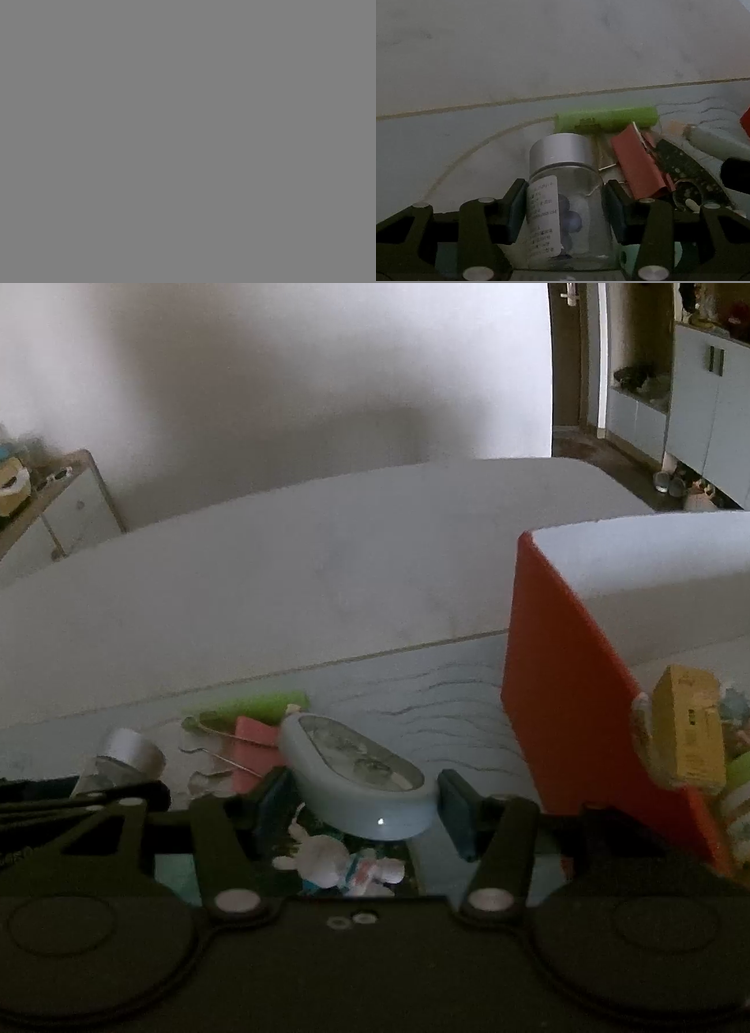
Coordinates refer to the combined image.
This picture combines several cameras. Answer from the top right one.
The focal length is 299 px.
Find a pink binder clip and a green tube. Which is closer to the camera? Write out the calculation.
Pink binder clip: pixel (638, 164), depth ≈ 19.0 cm
Green tube: pixel (605, 117), depth ≈ 21.0 cm
Comparison: 19.0 < 21.0
Closer to the camera: pink binder clip
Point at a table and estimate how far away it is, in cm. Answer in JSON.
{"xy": [490, 40], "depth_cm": 24.3}
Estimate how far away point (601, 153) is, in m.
0.201
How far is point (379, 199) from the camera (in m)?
0.147
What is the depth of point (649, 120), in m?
0.213
